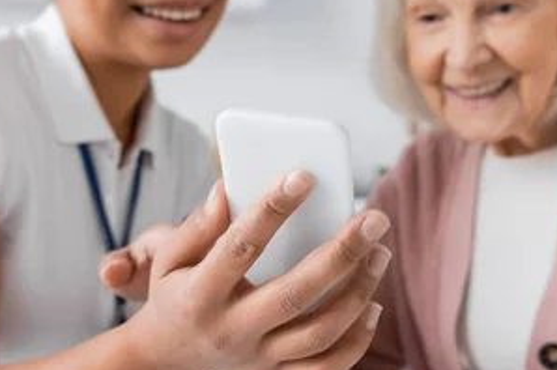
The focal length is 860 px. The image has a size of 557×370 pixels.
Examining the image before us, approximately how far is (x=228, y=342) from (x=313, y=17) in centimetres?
256

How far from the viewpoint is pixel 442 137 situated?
118 centimetres

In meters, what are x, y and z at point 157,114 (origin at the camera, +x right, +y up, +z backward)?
(-0.15, 0.09, -1.10)

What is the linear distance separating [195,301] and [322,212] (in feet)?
0.32

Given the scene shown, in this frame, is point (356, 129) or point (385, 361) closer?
point (385, 361)

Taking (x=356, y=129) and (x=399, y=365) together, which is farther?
(x=356, y=129)

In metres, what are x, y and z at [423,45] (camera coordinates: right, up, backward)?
(0.17, 0.17, -1.03)

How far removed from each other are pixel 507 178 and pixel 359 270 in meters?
0.60

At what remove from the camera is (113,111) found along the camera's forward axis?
105cm

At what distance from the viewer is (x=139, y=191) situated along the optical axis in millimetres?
1031

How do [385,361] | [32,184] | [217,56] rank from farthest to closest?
[217,56], [385,361], [32,184]

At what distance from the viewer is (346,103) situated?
305cm

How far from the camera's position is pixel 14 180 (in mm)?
876

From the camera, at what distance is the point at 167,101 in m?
2.93

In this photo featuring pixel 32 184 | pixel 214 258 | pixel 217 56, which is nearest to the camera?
pixel 214 258

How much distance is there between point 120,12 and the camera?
3.13 feet

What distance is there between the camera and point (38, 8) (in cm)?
282

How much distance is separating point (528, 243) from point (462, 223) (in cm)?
8

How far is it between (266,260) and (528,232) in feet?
1.90

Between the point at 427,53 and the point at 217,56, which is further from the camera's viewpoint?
the point at 217,56

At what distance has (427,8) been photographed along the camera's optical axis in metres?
1.02

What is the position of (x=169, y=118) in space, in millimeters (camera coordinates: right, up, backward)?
(-148, 90, -1179)

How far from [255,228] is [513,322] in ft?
2.00
